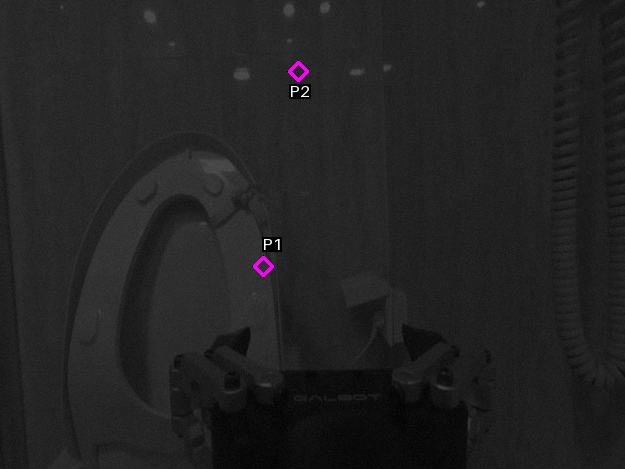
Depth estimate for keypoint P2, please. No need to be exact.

88 cm

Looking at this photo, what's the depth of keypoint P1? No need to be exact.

57 cm

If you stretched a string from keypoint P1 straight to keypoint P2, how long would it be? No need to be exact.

50 cm

